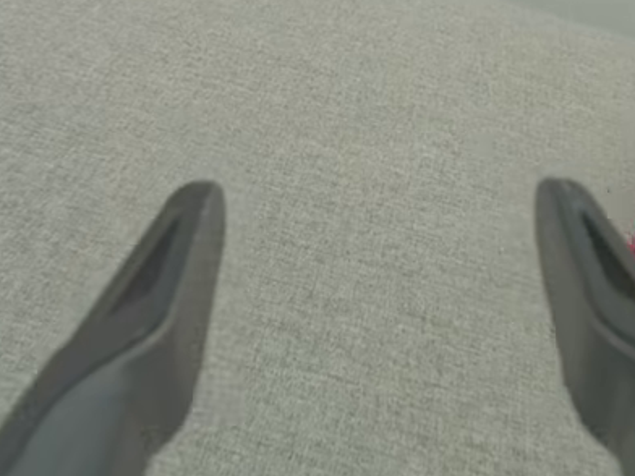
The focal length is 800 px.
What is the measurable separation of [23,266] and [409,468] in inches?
4.85

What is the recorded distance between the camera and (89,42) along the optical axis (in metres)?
0.320

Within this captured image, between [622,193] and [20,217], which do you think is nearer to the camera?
[20,217]

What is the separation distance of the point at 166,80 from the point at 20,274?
10.8cm

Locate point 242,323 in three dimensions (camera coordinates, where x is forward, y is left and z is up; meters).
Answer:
(0.232, 0.022, -0.024)

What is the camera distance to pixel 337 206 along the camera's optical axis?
0.889 feet

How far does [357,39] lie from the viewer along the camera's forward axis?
0.354 metres

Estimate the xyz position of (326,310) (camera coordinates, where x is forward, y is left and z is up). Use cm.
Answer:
(24.0, -0.3, -2.1)

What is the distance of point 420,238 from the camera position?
0.266 metres

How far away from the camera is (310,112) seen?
307 millimetres

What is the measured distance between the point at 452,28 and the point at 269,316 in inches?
8.45

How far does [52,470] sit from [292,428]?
148mm

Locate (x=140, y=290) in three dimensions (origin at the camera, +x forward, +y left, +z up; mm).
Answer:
(88, 19, -6)

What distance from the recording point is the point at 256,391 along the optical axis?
0.718ft

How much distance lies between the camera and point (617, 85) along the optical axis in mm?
371

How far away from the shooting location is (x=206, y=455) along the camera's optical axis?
0.205 meters

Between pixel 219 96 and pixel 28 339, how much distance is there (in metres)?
0.125

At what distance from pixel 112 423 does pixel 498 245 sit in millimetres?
211

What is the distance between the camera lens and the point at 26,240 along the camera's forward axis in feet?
0.791
